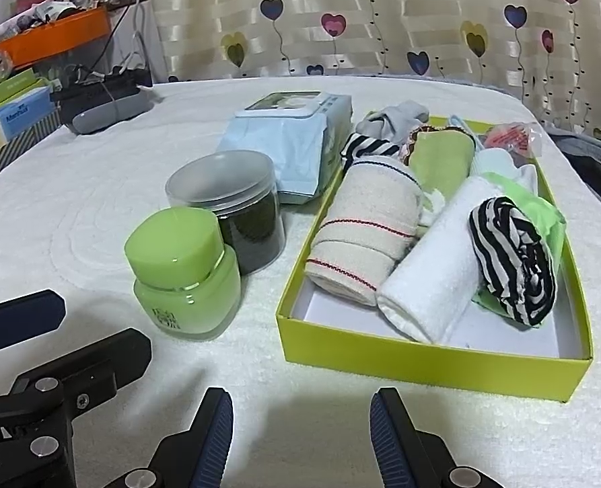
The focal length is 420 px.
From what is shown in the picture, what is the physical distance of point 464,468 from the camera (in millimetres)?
73

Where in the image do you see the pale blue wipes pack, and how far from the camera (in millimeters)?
[294,141], 295 millimeters

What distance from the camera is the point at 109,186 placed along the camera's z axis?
0.398 m

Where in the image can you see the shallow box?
(435, 363)

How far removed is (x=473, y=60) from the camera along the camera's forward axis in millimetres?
731

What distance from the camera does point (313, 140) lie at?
0.294 m

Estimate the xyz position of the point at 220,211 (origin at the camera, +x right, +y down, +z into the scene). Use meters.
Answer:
(-0.045, -0.019, 0.231)

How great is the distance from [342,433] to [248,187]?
0.145 meters

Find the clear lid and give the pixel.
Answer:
[233, 203]

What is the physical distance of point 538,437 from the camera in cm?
15.2

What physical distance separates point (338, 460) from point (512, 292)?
0.379ft

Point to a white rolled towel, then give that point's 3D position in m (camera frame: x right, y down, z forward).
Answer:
(435, 282), at (0.066, 0.018, 0.195)

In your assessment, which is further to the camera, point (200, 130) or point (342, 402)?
point (200, 130)

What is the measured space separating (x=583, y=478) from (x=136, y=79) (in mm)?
704

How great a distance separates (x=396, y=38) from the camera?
28.30 inches

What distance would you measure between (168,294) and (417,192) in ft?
0.460

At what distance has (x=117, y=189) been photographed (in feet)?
1.273

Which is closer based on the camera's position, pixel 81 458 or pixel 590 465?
pixel 590 465

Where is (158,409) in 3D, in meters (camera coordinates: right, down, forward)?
(-0.072, 0.082, 0.187)

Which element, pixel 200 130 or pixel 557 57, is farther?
pixel 557 57

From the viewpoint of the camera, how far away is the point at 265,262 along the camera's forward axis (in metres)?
0.266
